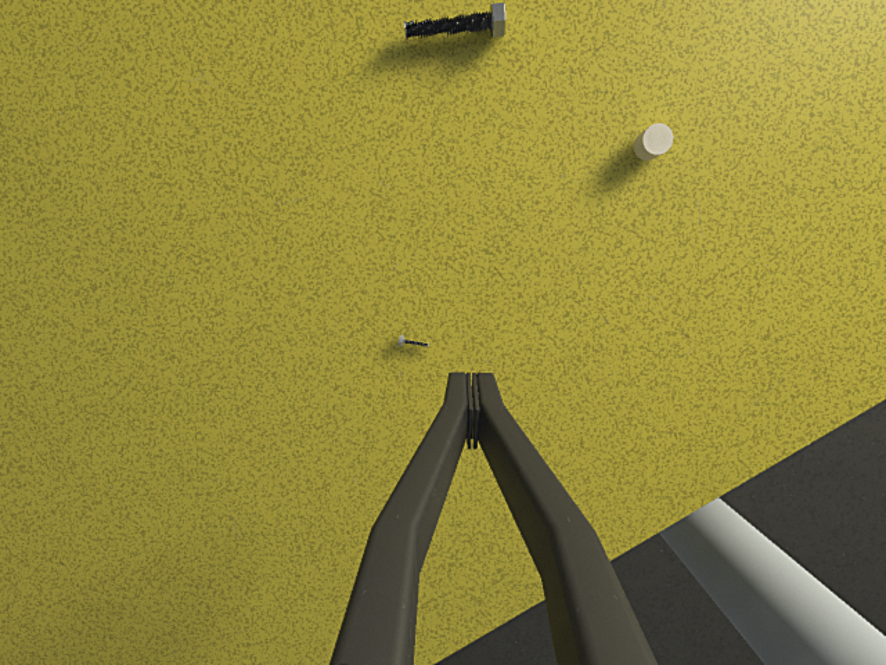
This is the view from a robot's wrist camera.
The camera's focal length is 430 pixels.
1. Closer to the jaws, the cap near (654,142) or is it the bolt near (409,341)?
The bolt.
2. The gripper should point straight at the bolt near (461,24). How far must it move in each in-plane direction? (Unit: millimetres)
Left: 4 mm and up: 151 mm.
3. my fingertips and point (839,24): how far apart? (Unit: millimetres)
About 308 mm.
4. Does aligning the hand with point (176,463) involve moving right?
No.
